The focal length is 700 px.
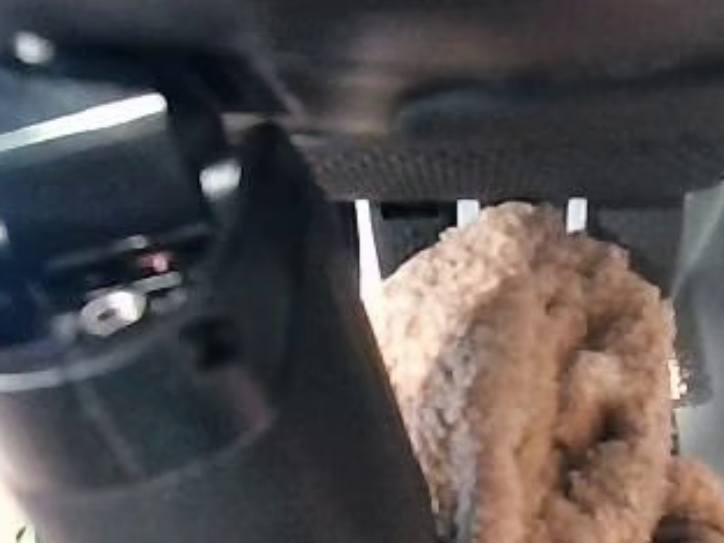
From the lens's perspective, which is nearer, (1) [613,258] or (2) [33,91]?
(2) [33,91]

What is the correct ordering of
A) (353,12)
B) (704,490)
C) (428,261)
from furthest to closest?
1. (428,261)
2. (704,490)
3. (353,12)

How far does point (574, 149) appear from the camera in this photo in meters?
0.067

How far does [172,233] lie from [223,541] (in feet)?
0.083

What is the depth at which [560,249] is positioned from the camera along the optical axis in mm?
99

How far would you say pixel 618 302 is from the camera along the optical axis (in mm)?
94

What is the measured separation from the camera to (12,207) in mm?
57

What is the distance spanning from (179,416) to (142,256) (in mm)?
13

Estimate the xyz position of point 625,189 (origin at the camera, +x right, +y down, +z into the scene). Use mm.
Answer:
(29, -9, 77)

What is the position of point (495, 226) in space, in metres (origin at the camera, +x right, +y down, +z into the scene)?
(0.020, -0.007, 0.104)

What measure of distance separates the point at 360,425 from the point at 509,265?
4.2cm

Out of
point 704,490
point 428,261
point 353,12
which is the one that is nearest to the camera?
point 353,12

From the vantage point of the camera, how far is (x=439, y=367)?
0.305 feet

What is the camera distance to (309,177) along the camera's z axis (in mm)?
64

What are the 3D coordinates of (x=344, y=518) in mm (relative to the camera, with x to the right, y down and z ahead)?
(-2, 23, 63)

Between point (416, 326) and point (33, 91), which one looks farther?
point (416, 326)

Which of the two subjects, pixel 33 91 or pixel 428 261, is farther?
pixel 428 261

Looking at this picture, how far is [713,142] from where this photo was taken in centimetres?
6.1

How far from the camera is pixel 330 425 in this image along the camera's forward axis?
0.061 m

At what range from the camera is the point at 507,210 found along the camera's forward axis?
4.09 inches

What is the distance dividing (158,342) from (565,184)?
0.048 metres

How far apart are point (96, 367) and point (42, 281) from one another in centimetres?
1.2
